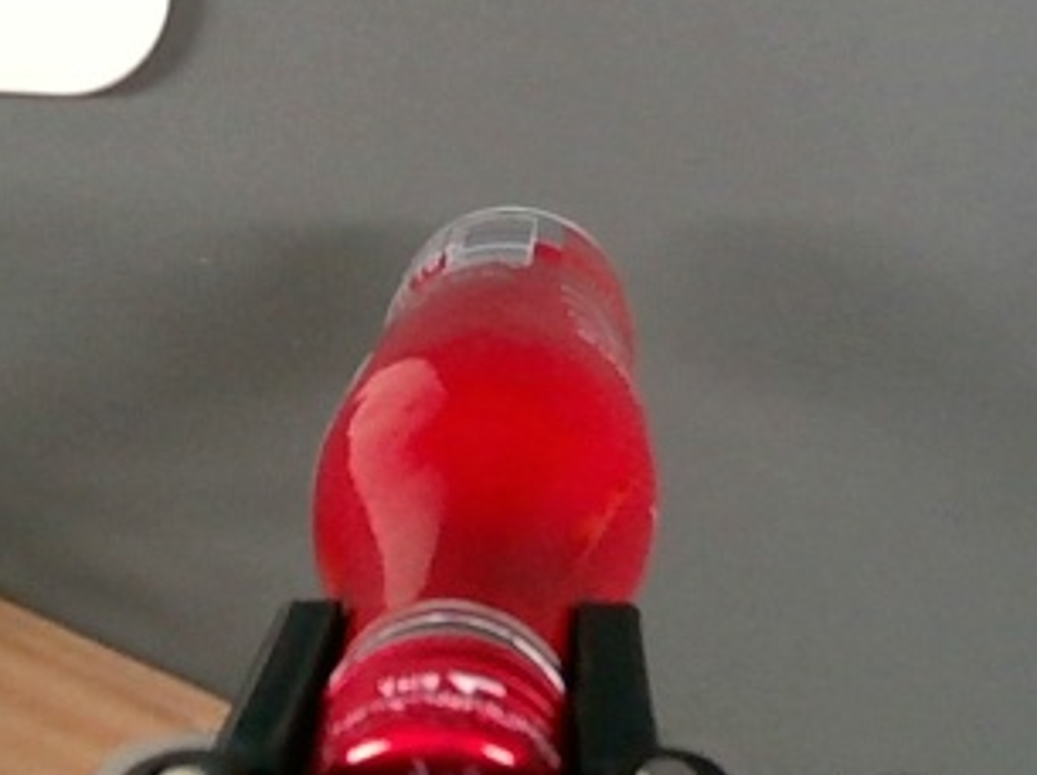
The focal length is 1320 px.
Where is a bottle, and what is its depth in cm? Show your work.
Pixel: (487, 480)
Opposite edges: (325, 579), (635, 590)
Apparent size = sqrt((635 - 325)**2 + (590 - 579)**2) = 310 px
Actual size ~ 4.0 cm
Depth = focal length * actual size / apparent size = 1320 * 4.0 / 310 = 17.0 cm
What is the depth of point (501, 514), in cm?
16.0
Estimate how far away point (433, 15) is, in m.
0.40
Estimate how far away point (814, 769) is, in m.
0.47
